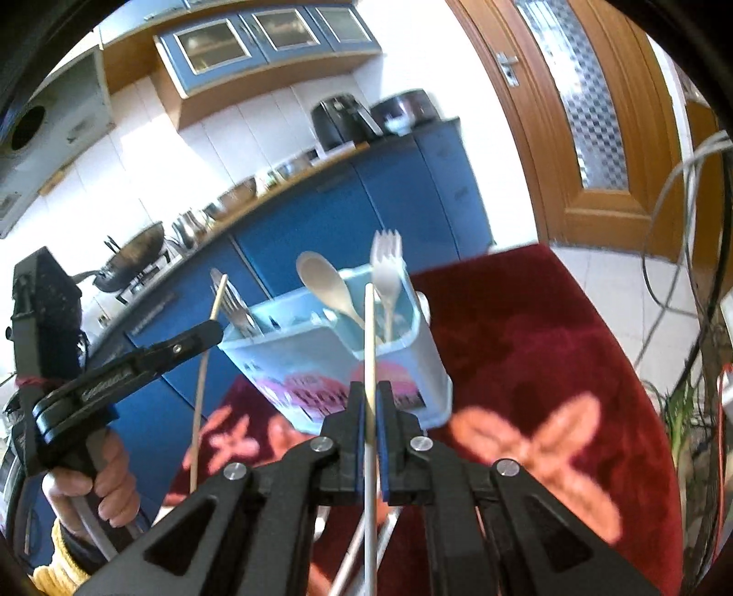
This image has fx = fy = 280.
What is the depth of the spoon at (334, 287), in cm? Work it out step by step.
Physical span ≈ 2.6 cm
Endpoints: (320, 301), (343, 280)
Apparent span = √((343 − 320)² + (301 − 280)²) = 31 px
Distance from the camera = focal length × physical span / apparent span = 280 × 2.6 / 31 = 23.5 cm
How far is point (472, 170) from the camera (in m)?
1.313
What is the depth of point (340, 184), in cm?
83.5
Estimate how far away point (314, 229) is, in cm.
80.9
